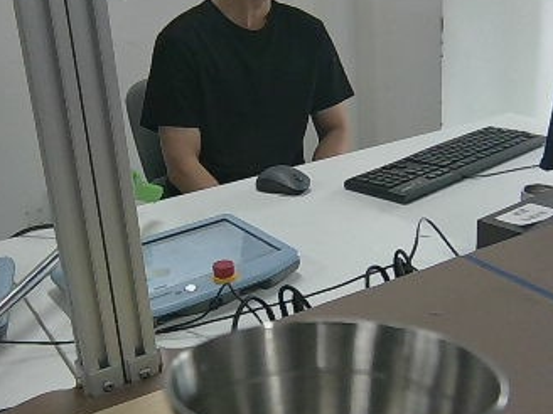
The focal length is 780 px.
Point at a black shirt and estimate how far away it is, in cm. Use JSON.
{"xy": [248, 86], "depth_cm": 181.2}
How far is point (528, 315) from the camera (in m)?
0.728
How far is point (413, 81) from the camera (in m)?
2.524
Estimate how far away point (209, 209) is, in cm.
136.3
